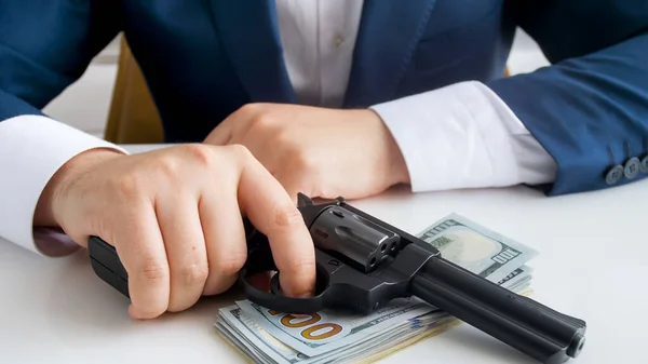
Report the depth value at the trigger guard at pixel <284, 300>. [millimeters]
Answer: 506 mm.
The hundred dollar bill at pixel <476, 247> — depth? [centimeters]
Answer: 56.8 cm.
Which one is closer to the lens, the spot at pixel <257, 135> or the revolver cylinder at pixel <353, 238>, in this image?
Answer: The revolver cylinder at pixel <353, 238>.
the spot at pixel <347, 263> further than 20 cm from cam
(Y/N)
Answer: Y.
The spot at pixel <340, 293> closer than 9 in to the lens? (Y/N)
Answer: N.
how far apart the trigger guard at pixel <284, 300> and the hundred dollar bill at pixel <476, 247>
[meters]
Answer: 0.123 m.
